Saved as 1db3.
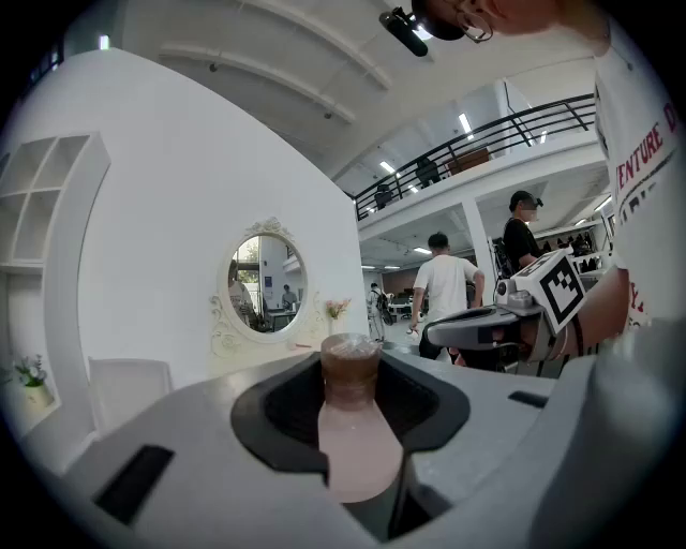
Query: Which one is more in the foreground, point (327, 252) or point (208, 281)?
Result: Point (208, 281).
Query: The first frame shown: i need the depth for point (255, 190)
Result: Approx. 877 mm.
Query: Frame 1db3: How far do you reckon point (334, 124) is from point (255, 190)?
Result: Approx. 4725 mm.
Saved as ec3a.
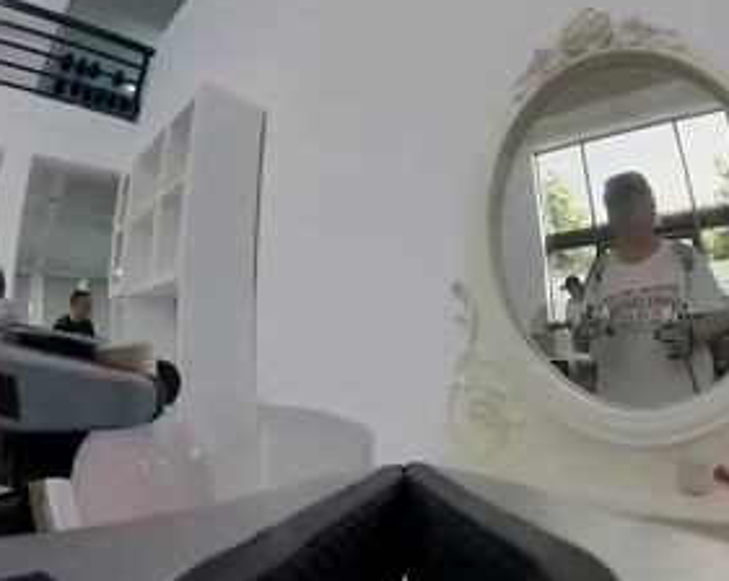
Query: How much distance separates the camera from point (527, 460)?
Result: Approx. 592 mm.
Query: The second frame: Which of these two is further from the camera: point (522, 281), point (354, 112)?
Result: Point (354, 112).
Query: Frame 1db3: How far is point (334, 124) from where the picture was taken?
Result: Approx. 3704 mm.
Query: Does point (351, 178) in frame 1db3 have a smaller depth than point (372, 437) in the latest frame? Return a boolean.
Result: False
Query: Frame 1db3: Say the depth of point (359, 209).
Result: Approx. 4234 mm.
